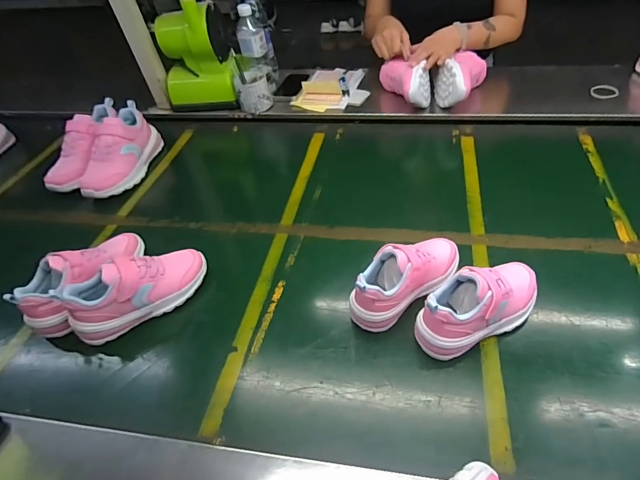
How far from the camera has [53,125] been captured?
1.15m

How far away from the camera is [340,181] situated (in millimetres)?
1057

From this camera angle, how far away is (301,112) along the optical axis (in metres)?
1.01

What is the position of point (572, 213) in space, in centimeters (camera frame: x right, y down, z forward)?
(60.6, -6.4, 85.6)

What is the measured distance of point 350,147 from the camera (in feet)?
3.33

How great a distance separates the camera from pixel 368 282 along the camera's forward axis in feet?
1.71

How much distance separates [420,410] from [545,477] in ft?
0.48

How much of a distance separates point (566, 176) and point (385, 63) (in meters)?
0.52

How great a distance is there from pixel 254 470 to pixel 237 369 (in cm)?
14.7

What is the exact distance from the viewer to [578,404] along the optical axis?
433 millimetres

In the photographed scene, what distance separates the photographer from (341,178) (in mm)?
1054

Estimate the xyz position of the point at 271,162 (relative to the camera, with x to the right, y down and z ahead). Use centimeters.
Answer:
(-13.9, -23.0, 115.0)

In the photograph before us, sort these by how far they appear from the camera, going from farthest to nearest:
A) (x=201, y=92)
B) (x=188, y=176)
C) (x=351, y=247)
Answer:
1. (x=188, y=176)
2. (x=201, y=92)
3. (x=351, y=247)

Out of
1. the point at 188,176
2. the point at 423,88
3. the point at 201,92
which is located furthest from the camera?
the point at 188,176

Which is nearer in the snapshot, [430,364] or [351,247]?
[430,364]

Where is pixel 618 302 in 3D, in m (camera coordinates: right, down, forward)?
(0.446, 0.094, 0.527)

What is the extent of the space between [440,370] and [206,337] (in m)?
0.39

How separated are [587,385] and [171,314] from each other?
615mm

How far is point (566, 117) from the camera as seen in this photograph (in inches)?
32.54

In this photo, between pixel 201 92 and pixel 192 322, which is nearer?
pixel 192 322

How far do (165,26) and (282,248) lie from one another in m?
0.64

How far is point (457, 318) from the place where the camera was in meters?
0.46

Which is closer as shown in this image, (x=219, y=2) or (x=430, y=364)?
(x=430, y=364)
